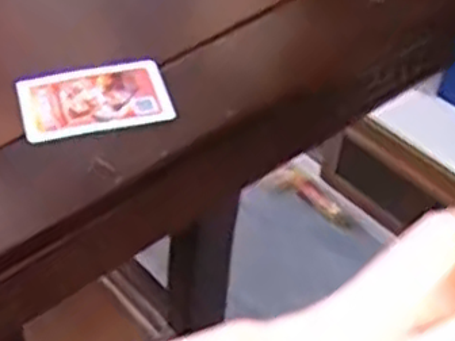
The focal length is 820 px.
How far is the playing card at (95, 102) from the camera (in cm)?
50.4
